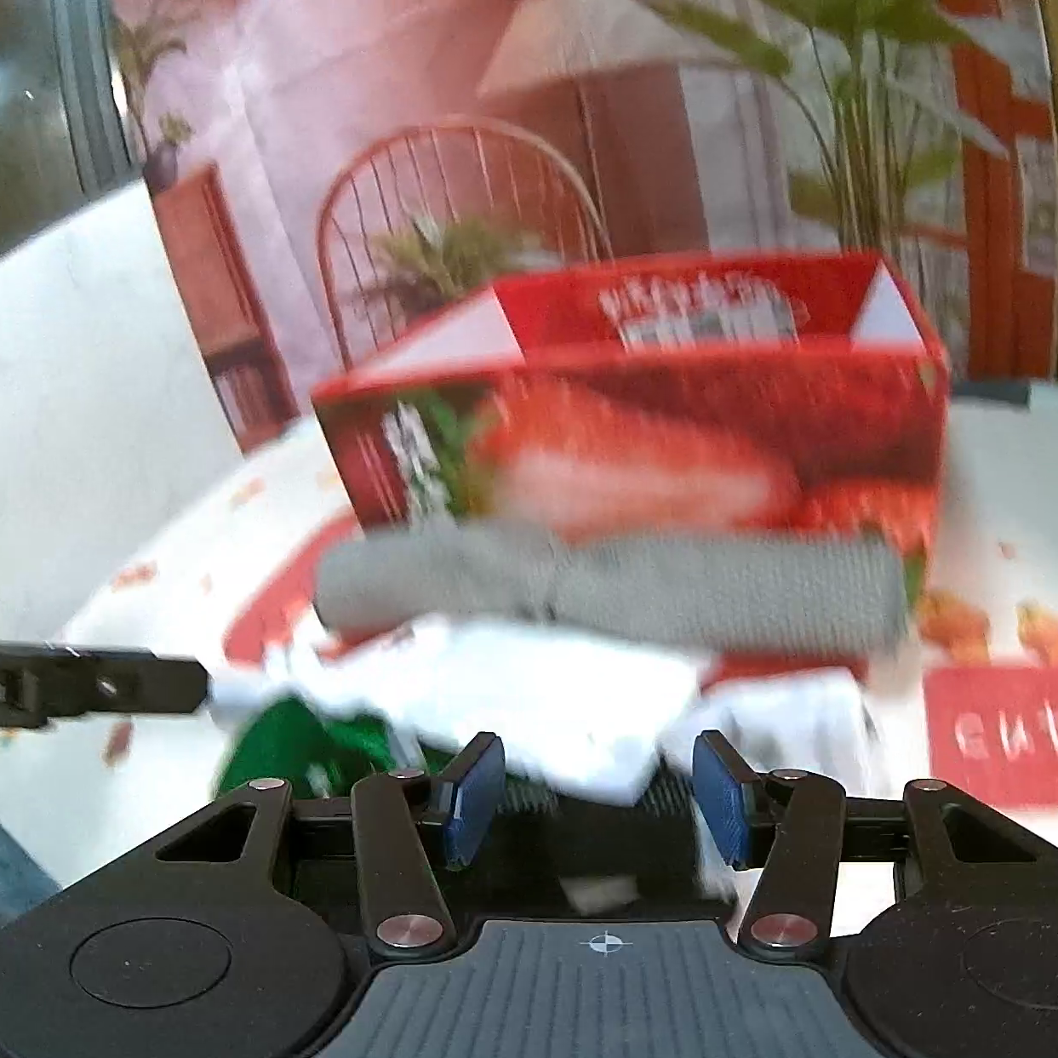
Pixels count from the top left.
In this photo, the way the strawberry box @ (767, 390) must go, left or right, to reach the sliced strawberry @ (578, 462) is left.
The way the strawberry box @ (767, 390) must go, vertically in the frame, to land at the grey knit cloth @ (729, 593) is down.
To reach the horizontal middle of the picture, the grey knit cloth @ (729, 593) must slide left.
